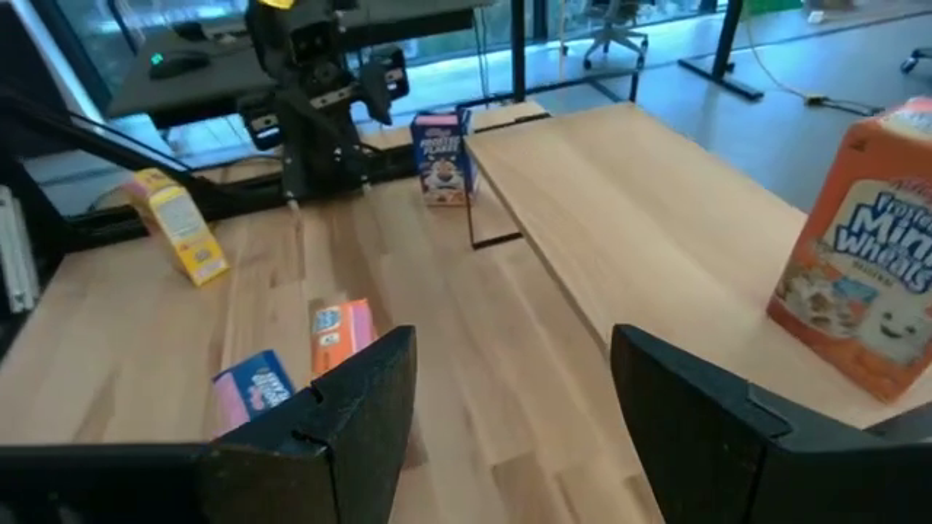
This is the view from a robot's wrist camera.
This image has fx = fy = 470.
Query: Measured only along the gripper's pointing direction, how far away from the fingertips is the orange box at (852, 296)? Report lengths in centimetres.
Result: 10.9cm.
Query: How far must I translate sideways so my jaws align with the orange box at (852, 296)? Report lengths in centimetres.
Result: Right 17.1cm.
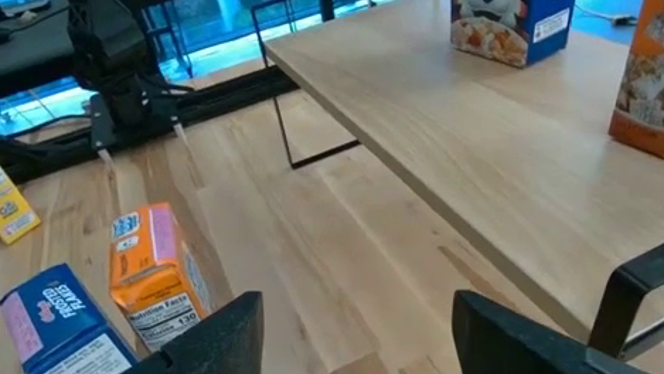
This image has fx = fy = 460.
Query: Measured only along the gripper's pointing direction, how far away from the fingertips is the orange box at (159, 288)? Report lengths in centimetres.
Result: 13.5cm.
Query: How far must I translate sideways so my jaws align with the orange box at (159, 288)? Report lengths in centimetres.
Result: Left 10.1cm.
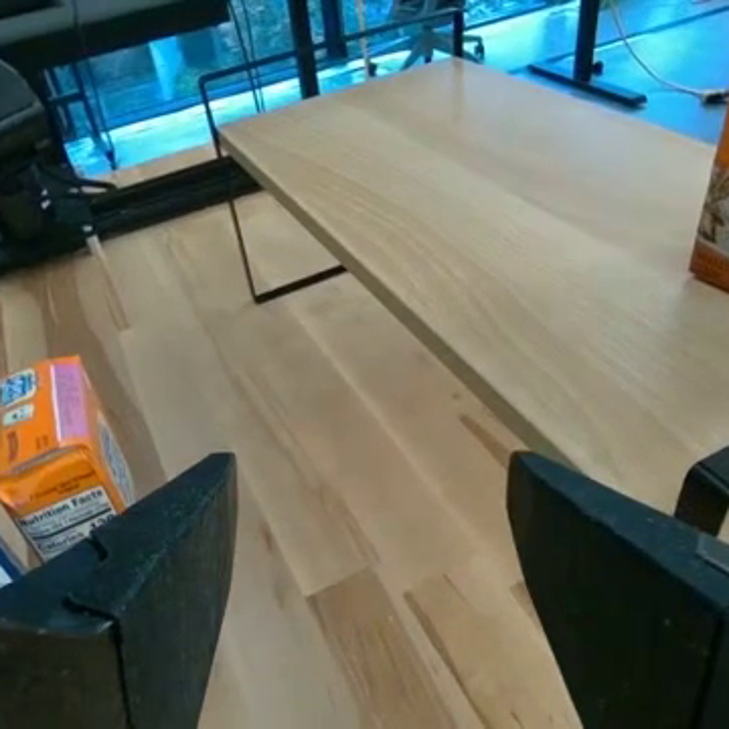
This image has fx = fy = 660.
Query: Measured only along the gripper's pointing direction, how far away from the fingertips is the orange box at (59, 472)? Report lengths in centimetres.
Result: 13.0cm.
Query: How far must I translate sideways so my jaws align with the orange box at (59, 472)? Report lengths in centimetres.
Result: Left 11.2cm.
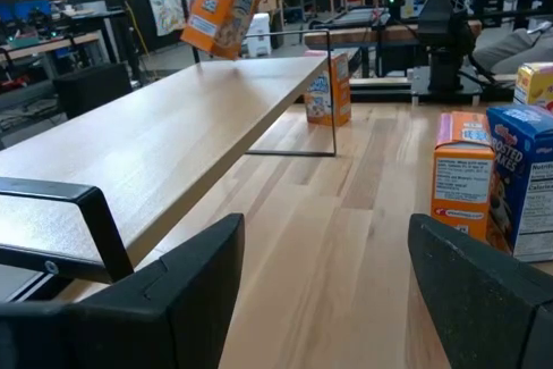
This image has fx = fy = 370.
Query: Measured only along the gripper's pointing direction, how far away from the fingertips is the blue box at (541, 145)? Report lengths in centimetres.
Result: 15.8cm.
Query: How far must I translate sideways so my jaws align with the blue box at (541, 145)? Report lengths in centimetres.
Result: Right 16.6cm.
